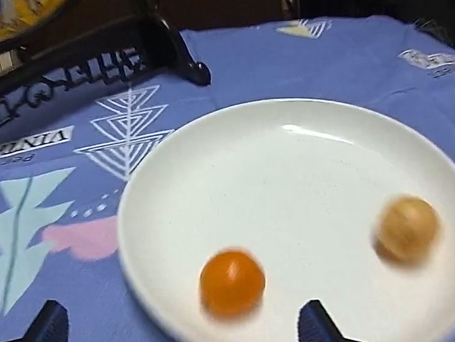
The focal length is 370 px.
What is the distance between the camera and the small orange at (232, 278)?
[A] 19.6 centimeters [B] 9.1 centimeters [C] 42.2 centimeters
[A]
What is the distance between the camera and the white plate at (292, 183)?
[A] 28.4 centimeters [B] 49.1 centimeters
[A]
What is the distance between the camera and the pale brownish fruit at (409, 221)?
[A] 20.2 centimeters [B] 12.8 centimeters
[A]
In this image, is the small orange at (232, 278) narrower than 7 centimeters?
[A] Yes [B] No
[A]
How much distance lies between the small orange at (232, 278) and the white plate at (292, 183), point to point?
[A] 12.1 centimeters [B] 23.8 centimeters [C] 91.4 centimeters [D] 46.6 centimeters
[A]
